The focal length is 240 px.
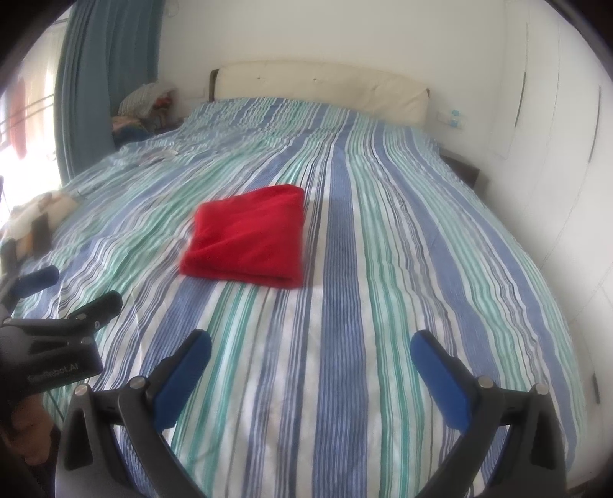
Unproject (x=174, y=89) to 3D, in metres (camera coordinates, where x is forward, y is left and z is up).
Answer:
(1.494, 1.273, 1.646)

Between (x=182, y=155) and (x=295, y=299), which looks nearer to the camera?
(x=295, y=299)

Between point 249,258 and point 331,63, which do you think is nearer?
point 249,258

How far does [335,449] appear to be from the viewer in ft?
0.55

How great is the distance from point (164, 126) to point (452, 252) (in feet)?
7.97

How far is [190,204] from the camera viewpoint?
463mm

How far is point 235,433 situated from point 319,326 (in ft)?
0.51

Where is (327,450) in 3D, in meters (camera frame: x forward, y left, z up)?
(0.168, -0.017, -0.173)

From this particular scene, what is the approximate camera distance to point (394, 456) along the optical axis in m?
0.16

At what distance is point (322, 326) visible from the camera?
0.899 ft

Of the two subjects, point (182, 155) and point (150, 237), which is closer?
point (150, 237)

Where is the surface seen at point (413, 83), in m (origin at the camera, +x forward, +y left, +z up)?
(1.177, -0.730, 1.260)

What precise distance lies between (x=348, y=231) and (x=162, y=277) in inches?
12.96

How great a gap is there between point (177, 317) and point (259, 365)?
125 mm

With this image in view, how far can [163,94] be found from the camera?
1.40 m

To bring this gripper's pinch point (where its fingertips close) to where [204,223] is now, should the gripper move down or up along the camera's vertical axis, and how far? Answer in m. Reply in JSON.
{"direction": "up", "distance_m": 0.105}

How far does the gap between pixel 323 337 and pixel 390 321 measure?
0.306 feet

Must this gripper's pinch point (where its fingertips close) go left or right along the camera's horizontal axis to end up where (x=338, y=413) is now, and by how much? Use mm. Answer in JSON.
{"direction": "right", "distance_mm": 26}

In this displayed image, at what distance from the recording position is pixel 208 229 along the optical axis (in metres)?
0.35

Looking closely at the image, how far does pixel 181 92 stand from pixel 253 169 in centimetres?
188.6

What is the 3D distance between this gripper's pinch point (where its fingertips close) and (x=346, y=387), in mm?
133

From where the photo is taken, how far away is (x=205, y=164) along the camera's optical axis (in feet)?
2.19

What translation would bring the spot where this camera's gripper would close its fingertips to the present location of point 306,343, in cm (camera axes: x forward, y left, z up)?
(12.4, 0.5, -5.3)

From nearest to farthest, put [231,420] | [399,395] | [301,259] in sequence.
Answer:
[231,420]
[399,395]
[301,259]

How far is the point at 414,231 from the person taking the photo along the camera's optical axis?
1.476 feet

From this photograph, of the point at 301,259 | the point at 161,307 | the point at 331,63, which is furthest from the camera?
the point at 331,63

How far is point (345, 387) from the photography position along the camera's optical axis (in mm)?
218
